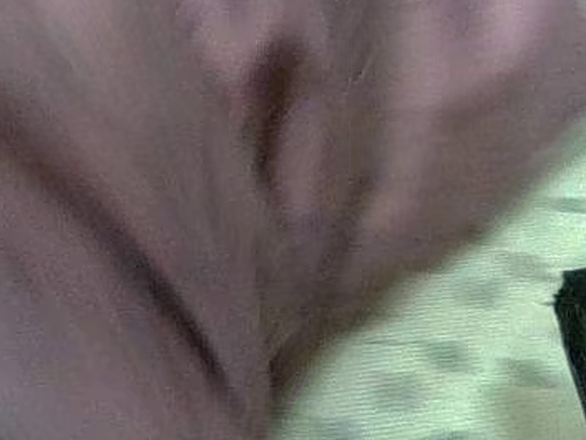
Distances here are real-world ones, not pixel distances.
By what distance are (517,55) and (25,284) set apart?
0.117 m

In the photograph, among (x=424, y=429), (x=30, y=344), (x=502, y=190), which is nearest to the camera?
(x=30, y=344)

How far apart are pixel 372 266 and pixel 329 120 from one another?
0.038m

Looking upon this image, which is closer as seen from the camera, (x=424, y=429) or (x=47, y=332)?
(x=47, y=332)

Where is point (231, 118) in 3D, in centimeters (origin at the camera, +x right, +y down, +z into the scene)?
(-0.8, -1.2, 8.4)

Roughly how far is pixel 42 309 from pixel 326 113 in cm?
5.3

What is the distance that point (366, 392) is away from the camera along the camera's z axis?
4.83 inches

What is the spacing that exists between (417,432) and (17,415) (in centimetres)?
7.8

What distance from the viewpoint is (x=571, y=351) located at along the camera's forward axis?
9.9cm

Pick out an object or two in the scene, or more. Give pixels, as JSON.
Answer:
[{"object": "blanket", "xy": [135, 236]}]

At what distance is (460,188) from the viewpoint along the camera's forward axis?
14.0 centimetres

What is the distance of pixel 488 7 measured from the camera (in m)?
0.138

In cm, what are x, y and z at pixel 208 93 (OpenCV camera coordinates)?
(-1.0, -1.5, 8.0)

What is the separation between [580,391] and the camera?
0.320ft

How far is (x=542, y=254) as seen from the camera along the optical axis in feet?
0.465

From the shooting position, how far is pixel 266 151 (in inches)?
3.71

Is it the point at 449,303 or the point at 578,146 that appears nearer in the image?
the point at 449,303

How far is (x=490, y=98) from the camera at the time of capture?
0.141 metres
